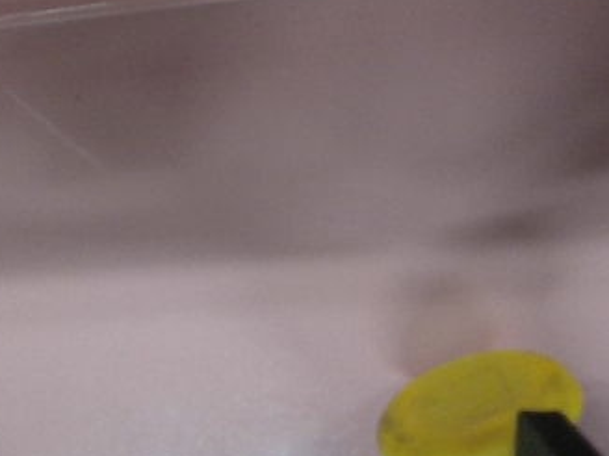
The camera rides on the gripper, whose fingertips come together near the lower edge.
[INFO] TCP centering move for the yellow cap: right 1.4 inches; up 0.1 inches
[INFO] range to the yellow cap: 6.3 inches
